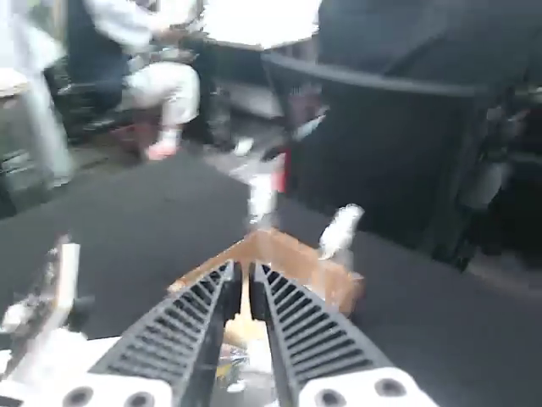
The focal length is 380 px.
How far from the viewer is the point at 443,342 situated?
394 mm

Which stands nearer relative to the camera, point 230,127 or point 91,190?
point 91,190

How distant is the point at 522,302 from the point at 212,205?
0.419 metres

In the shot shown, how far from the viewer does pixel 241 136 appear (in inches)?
90.36

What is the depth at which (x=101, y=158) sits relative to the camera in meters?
2.016

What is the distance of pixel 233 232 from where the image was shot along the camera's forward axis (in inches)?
20.94

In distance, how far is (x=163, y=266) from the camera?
48.2 centimetres

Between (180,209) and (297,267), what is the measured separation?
20.7 cm

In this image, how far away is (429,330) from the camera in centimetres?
40.6

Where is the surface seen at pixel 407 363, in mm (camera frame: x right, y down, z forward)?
(128, 157, 377)

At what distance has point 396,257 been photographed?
0.489 metres

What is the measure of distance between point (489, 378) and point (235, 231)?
13.22 inches

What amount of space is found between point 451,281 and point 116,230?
444mm

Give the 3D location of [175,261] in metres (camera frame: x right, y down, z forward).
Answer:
(-0.130, 0.074, 0.489)

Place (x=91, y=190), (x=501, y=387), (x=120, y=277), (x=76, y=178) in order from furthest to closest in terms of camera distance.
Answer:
1. (x=76, y=178)
2. (x=91, y=190)
3. (x=120, y=277)
4. (x=501, y=387)

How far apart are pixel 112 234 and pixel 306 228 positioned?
27.2cm

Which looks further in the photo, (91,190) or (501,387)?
(91,190)

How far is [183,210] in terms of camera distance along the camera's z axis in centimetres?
57.1

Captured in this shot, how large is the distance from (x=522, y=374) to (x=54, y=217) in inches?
23.94

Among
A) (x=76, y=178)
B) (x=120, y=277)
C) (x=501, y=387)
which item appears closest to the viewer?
(x=501, y=387)

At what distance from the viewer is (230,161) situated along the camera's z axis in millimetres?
2069

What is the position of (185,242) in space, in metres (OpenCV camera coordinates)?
(-0.125, 0.053, 0.515)
